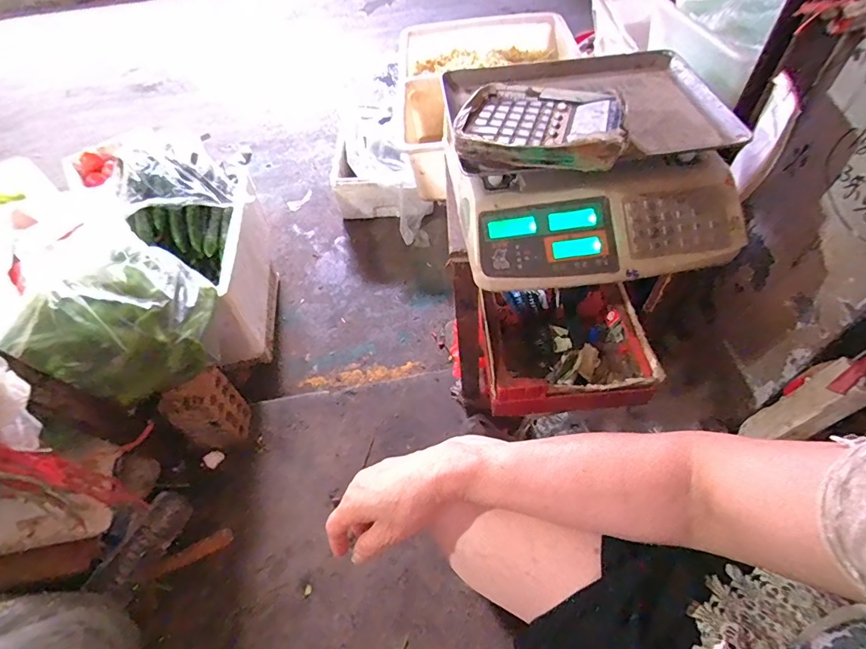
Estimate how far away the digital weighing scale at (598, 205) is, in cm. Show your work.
Edge pixels: (447, 137), (750, 137)
Actual size ≈ 38.5 cm
Apparent size = 750 - 447 = 303 px
Focal length ≈ 450 px
Depth = focal length × actual size / apparent size = 450 × 38.5 / 303 = 57.2 cm
